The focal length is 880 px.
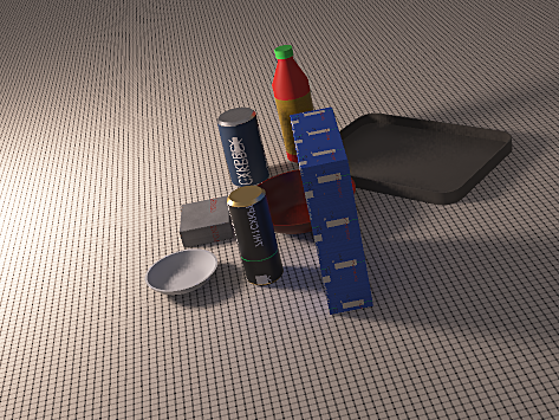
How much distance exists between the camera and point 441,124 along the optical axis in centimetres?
150.4

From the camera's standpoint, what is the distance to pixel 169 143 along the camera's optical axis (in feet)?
5.59

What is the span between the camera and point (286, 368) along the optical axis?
41.39 inches

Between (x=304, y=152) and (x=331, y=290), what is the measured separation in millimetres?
182

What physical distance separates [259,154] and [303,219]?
17.1cm

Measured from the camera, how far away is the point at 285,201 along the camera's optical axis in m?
1.39

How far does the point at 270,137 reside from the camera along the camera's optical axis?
1637mm

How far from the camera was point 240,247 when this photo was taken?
3.917 ft

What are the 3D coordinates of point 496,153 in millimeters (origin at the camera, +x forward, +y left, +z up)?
(1369, -341, 89)

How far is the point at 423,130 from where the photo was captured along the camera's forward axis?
1530 millimetres

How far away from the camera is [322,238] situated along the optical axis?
1070 millimetres

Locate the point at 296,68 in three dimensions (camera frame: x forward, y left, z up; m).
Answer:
(1.458, -0.028, 0.235)

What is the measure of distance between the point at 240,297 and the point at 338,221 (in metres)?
0.22

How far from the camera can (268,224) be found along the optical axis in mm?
1177

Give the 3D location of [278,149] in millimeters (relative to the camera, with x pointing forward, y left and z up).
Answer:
(1586, 2, 109)

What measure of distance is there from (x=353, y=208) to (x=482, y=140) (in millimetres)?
488
